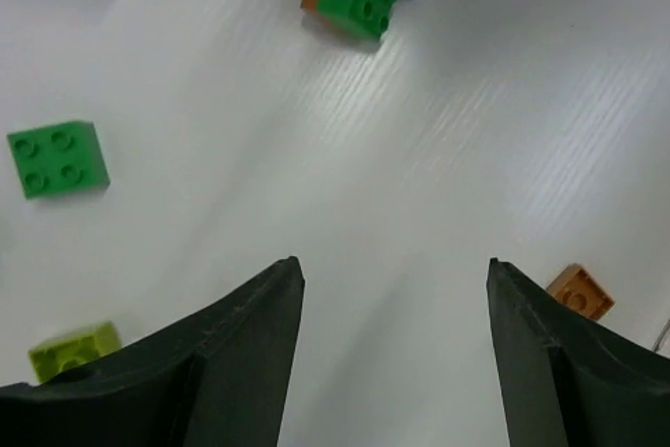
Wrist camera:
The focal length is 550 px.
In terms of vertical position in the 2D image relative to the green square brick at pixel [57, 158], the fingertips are further down.
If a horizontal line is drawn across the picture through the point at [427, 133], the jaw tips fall below it.
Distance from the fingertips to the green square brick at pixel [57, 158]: 196 mm.
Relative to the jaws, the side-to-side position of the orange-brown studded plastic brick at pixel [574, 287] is 97 mm right.
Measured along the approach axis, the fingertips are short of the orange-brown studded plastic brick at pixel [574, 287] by 81 mm.
